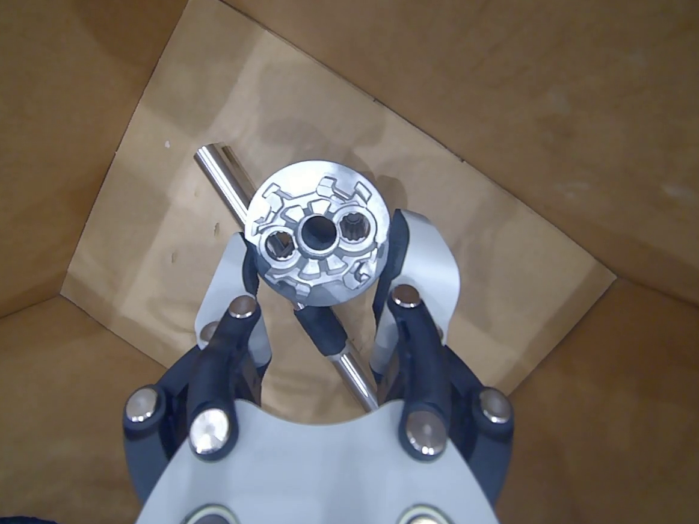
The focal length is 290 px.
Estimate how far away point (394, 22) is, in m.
0.08
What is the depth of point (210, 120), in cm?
16.4
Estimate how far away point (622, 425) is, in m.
0.12
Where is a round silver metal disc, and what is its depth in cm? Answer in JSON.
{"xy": [317, 223], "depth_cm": 10.9}
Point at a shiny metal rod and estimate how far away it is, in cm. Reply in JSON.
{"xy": [218, 166], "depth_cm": 15.4}
